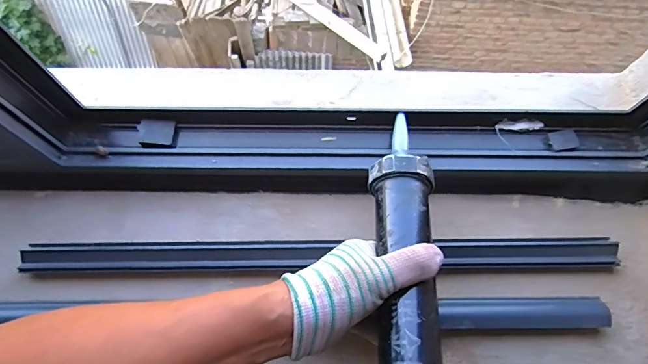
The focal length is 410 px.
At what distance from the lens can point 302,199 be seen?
1.609 ft

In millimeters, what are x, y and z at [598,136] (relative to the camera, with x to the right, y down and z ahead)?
(321, -53, 481)

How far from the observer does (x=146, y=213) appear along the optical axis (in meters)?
0.494

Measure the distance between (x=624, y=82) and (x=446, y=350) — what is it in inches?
17.25

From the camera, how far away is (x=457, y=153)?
47.5cm

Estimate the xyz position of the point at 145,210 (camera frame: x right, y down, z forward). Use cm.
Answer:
(-21.5, 3.4, 49.6)

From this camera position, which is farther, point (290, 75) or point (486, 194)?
point (290, 75)

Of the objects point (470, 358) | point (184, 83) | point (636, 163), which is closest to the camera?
point (470, 358)

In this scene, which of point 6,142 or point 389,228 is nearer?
point 389,228

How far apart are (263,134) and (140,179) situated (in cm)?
16.4

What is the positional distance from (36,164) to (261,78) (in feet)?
0.946

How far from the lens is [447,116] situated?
18.67 inches

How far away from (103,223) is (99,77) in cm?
21.5

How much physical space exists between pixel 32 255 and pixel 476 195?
51.0 centimetres

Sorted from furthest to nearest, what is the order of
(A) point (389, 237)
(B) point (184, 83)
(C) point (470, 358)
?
(B) point (184, 83), (C) point (470, 358), (A) point (389, 237)

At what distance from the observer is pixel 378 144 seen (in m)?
0.473

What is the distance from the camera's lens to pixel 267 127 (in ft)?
1.583

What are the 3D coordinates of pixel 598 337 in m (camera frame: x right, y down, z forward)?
(0.293, 0.166, 0.439)

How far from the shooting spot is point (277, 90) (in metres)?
0.556

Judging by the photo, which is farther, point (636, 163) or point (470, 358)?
point (636, 163)

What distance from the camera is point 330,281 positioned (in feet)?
1.054

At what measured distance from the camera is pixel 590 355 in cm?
43.3

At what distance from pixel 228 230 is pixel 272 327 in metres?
0.185
